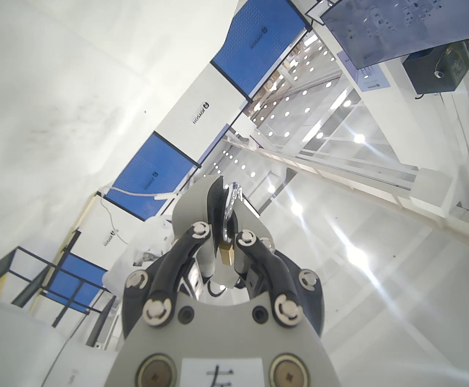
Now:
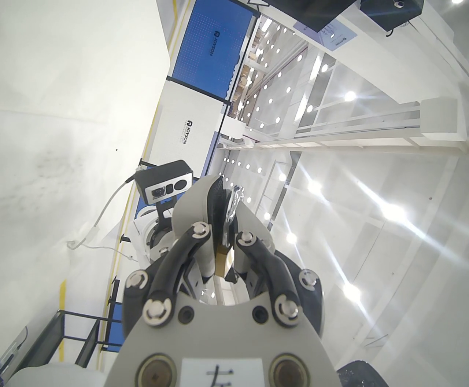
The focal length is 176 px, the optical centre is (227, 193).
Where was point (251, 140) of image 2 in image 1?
[255, 143]
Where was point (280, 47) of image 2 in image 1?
[315, 66]
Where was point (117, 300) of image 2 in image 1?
[72, 251]
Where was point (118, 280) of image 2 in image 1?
[79, 232]
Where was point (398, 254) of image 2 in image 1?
[347, 294]
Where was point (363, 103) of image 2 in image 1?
[368, 149]
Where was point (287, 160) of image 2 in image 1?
[281, 175]
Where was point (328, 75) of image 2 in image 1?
[347, 111]
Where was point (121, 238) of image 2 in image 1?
[97, 192]
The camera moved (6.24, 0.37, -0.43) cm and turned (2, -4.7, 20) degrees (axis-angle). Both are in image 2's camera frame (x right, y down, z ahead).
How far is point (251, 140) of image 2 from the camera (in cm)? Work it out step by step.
Match in image 1: (255, 143)
Lens distortion: small
Corrected for the turn = (255, 143) rotated by (-2, 4.7, -20) degrees = (251, 140)
Disparity in x = 251 - 251 = 0 px, too small to triangulate
Depth by eye ≈ 811.8 cm
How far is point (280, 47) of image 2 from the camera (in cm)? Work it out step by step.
Match in image 1: (315, 66)
Lens distortion: too large to triangulate
Depth by eye ≈ 678.4 cm
